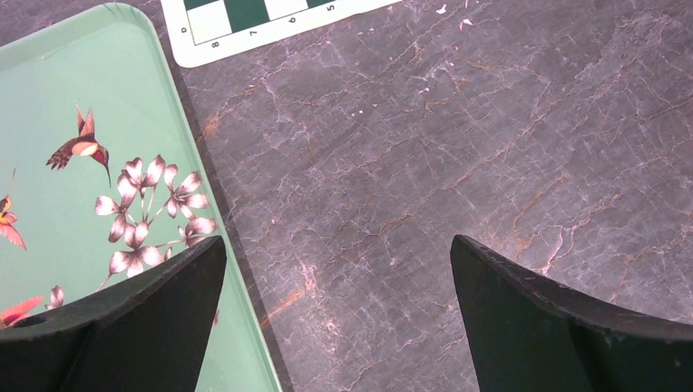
**Question:** Estimate how far from the lens the point at (550,289) is. (Unit: inches)
**Answer:** 3.6

**Question:** Say the depth of the point at (31,143). (Unit: inches)
**Answer:** 14.0

**Question:** Work out how far the mint-green tray at (43,112) is from the camera's viewpoint. (Unit: inches)
**Answer:** 14.2

**Question:** How far away from the viewer does the point at (566,195) sit? (Unit: inches)
**Answer:** 12.7

